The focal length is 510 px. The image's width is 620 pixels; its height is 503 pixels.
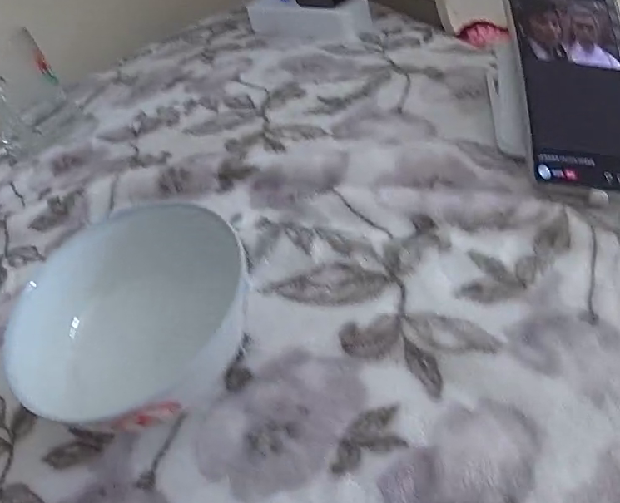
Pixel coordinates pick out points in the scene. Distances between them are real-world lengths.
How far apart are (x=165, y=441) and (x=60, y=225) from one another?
0.199 metres

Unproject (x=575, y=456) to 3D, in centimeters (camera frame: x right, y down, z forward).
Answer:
(10.7, 7.1, 16.9)

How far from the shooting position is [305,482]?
0.182 m

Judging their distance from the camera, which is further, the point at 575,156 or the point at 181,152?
the point at 181,152

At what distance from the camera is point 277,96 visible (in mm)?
384

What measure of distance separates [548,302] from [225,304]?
0.480ft

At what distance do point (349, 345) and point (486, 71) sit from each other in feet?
0.855

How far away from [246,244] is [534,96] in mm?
182

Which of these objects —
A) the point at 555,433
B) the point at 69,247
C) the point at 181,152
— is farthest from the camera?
the point at 181,152

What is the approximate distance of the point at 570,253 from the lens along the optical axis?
23.4 centimetres

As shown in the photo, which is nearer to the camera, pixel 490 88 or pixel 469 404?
pixel 469 404

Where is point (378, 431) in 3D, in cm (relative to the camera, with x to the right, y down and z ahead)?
(2.8, 6.9, 19.1)

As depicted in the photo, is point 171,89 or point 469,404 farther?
point 171,89

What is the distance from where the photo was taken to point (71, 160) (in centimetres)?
39.2

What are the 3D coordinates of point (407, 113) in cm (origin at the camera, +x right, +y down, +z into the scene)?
(6.7, -9.5, 33.6)

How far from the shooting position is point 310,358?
22.0 cm

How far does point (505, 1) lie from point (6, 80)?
382 mm

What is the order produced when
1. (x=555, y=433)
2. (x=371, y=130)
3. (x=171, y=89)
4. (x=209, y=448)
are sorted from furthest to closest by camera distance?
1. (x=171, y=89)
2. (x=371, y=130)
3. (x=209, y=448)
4. (x=555, y=433)

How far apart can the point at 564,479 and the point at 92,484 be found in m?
0.200

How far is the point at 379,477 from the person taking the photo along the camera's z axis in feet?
0.584

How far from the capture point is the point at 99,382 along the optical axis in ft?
0.689

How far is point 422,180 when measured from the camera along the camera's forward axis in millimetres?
283

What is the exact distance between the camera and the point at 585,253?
9.13 inches
